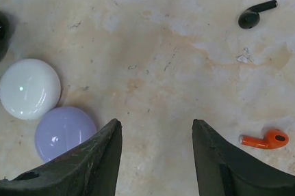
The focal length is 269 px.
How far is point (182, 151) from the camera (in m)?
0.206
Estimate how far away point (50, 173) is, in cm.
7.5
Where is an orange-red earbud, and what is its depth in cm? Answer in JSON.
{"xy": [266, 139], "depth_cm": 19.2}
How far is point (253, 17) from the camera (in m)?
0.192
